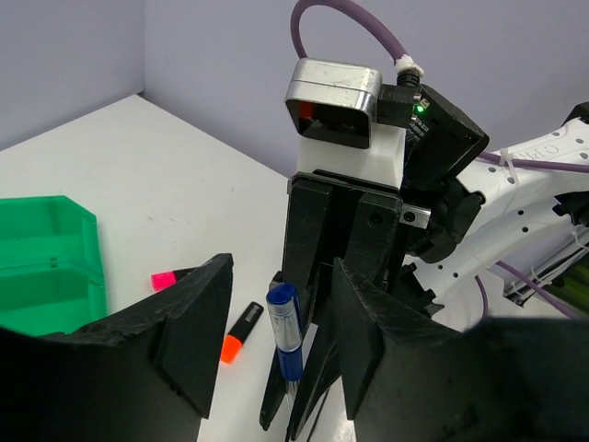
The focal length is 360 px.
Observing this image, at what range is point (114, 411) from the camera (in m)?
0.06

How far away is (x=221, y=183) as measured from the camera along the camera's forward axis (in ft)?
2.48

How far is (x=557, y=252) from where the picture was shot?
0.69 metres

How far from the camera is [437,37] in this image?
0.58 meters

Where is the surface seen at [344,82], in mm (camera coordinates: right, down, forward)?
(23, -64, 162)

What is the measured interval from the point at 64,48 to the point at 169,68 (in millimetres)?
229

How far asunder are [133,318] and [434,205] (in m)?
0.26

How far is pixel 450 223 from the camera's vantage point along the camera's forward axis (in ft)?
1.00

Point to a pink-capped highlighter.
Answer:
(163, 279)

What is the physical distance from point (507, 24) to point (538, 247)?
41.8 centimetres

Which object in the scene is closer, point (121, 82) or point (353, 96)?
point (353, 96)

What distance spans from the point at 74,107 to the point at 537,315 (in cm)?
107.1

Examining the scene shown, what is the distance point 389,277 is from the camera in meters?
0.22

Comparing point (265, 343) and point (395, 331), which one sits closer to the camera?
point (395, 331)

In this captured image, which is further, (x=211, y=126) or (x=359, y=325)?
(x=211, y=126)

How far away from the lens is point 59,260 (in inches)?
17.81

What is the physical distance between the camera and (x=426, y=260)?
319mm

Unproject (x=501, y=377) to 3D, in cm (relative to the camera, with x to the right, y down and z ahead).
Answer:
(1.9, 1.4, 3.4)
